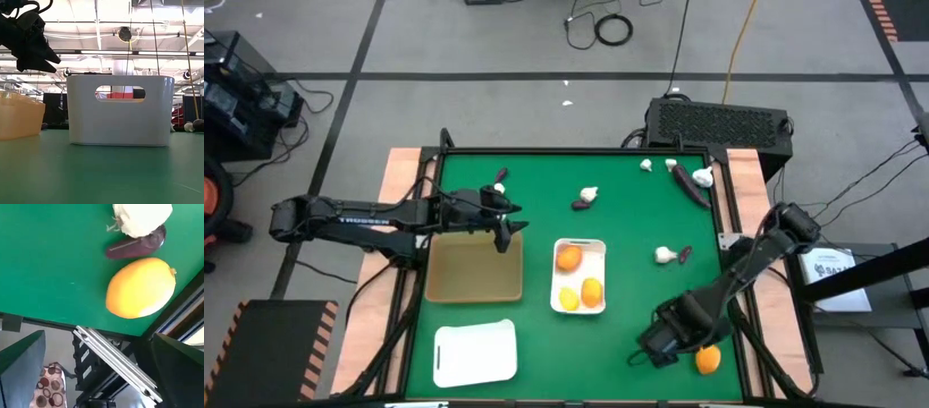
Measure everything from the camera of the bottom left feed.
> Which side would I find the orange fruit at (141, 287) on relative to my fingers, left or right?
Right.
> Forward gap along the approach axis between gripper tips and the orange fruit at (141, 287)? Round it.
The orange fruit at (141, 287): 0.08 m.
